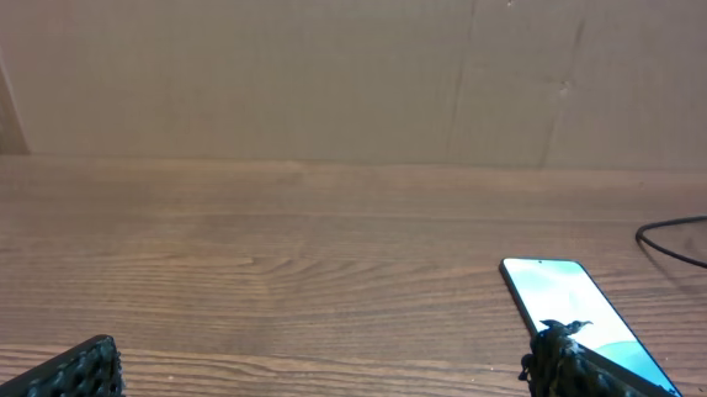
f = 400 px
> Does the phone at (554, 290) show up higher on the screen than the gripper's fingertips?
yes
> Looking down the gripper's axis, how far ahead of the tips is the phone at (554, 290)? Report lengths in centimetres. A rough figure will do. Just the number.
22
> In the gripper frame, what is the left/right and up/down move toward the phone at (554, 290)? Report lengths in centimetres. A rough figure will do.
right: 21, down: 14
